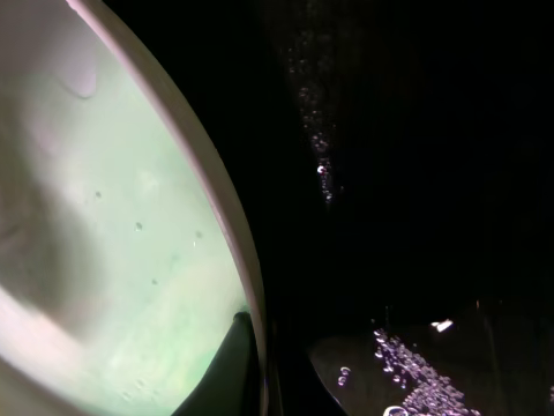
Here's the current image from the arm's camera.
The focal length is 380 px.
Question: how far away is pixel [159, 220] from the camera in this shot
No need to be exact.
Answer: I'd estimate 0.10m.

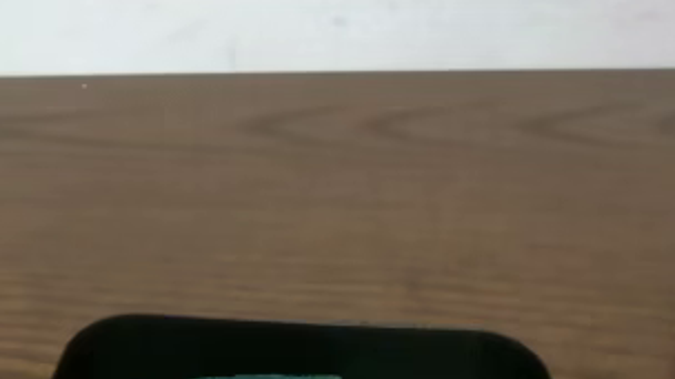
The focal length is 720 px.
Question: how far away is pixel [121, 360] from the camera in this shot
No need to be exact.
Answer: I'd estimate 0.30m.

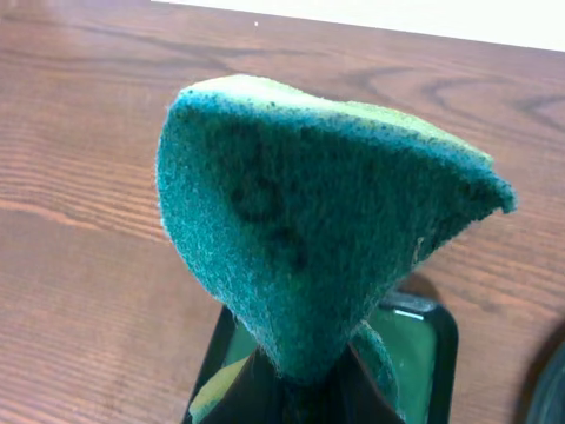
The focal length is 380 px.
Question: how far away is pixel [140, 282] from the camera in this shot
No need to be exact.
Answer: I'd estimate 0.37m.

